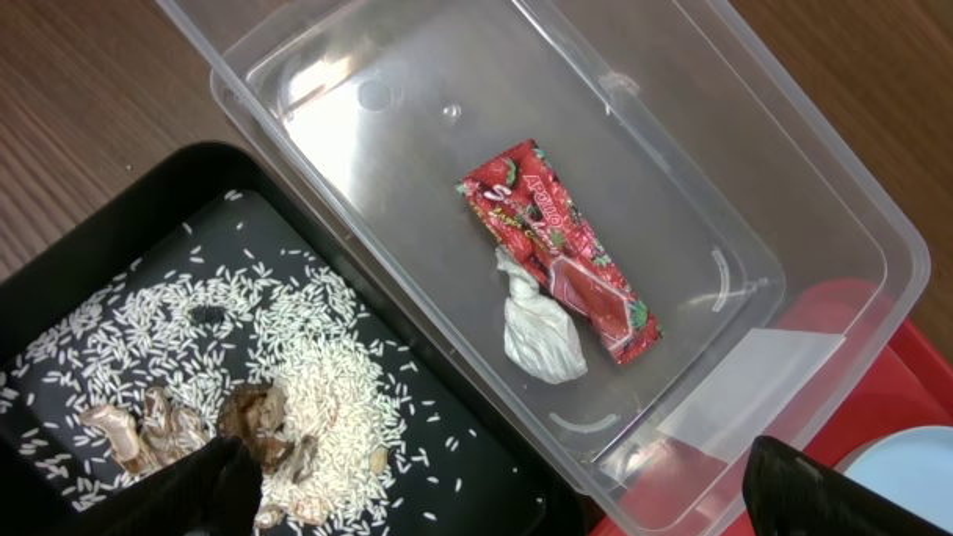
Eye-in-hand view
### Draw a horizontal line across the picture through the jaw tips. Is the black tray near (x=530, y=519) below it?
yes

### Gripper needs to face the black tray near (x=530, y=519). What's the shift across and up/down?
right: 0.015 metres, down: 0.166 metres

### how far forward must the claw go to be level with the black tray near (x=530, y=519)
about 0.122 metres

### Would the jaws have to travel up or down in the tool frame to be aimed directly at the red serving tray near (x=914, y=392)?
down

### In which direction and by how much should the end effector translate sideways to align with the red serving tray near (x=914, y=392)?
right: 0.270 metres

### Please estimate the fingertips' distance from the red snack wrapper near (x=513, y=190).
about 0.203 metres

